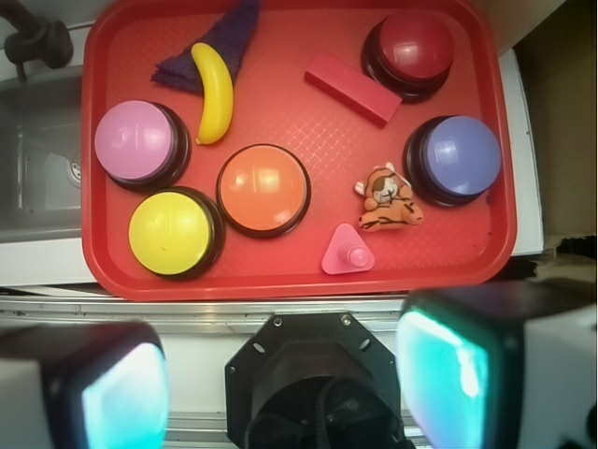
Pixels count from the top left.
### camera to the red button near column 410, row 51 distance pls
266 mm

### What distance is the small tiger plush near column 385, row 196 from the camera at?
262 mm

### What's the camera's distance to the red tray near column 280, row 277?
283 mm

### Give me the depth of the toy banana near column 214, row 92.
266 mm

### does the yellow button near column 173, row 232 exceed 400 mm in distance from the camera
no

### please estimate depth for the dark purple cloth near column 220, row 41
281 mm

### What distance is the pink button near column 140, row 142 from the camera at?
260 mm

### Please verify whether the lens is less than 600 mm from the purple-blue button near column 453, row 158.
yes

